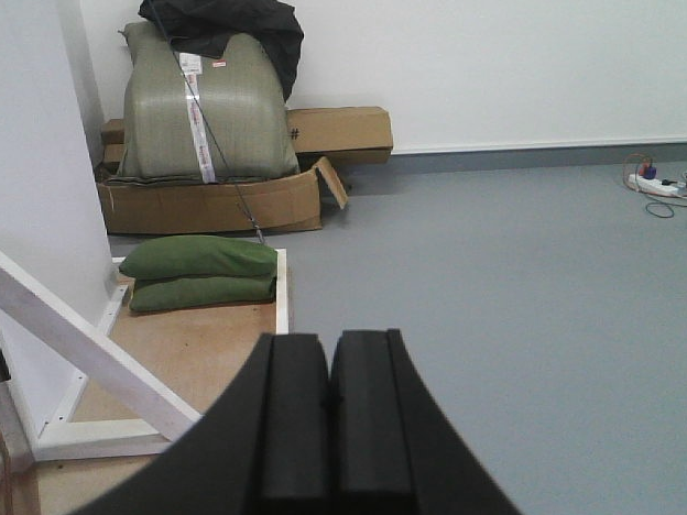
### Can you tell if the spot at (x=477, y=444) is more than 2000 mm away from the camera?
no

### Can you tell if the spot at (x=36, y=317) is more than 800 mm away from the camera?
yes

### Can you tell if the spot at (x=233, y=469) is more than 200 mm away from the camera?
no

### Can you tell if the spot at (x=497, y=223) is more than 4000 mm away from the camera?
no

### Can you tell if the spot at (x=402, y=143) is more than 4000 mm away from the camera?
no

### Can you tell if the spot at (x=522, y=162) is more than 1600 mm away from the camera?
yes

